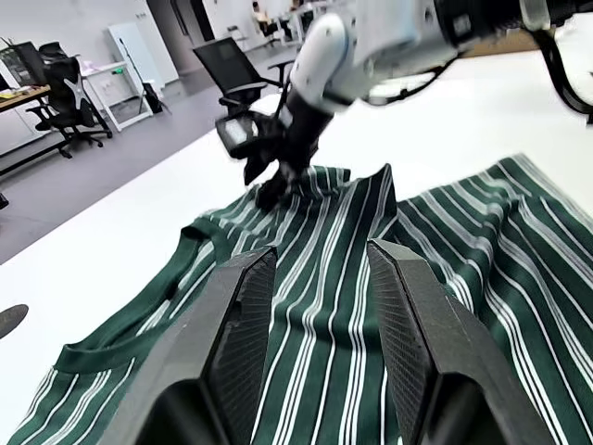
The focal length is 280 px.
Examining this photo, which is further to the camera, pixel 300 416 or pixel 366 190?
pixel 366 190

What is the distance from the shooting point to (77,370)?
0.254 metres

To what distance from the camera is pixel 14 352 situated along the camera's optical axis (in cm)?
28.4

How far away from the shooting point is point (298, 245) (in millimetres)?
311

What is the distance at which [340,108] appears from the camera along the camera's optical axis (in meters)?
0.281

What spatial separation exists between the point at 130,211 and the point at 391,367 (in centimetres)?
52.8

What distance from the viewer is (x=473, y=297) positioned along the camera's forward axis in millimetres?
200

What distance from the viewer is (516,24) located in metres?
0.192

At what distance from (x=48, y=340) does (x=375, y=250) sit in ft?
1.218

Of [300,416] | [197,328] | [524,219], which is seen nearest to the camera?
[197,328]

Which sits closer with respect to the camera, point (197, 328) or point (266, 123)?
point (197, 328)

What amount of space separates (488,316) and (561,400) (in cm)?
5.9

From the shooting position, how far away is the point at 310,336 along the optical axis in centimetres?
22.0

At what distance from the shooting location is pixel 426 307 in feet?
0.206

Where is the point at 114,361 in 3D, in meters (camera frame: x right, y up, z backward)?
(-0.175, -0.112, -0.255)

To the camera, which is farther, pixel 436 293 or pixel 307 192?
pixel 307 192

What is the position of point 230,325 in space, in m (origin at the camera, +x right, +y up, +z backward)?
(-0.017, -0.020, -0.062)

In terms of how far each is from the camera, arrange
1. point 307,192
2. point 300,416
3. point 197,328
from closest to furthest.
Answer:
point 197,328 → point 300,416 → point 307,192

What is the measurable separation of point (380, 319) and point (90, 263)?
438 millimetres

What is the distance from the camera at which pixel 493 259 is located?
0.228 metres

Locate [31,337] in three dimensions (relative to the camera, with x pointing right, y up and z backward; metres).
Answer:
(-0.298, -0.108, -0.299)

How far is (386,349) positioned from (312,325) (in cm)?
14.8

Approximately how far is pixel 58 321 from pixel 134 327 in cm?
10.9
